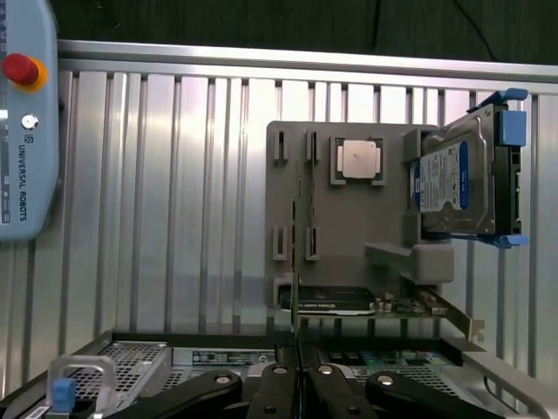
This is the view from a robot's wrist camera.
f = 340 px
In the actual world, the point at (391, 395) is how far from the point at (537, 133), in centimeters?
46 cm
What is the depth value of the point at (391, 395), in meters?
0.09 m
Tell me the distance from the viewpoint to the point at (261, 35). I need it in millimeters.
1254 mm
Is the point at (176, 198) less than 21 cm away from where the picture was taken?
no
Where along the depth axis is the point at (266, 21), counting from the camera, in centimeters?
126 cm
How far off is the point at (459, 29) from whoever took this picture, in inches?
52 in
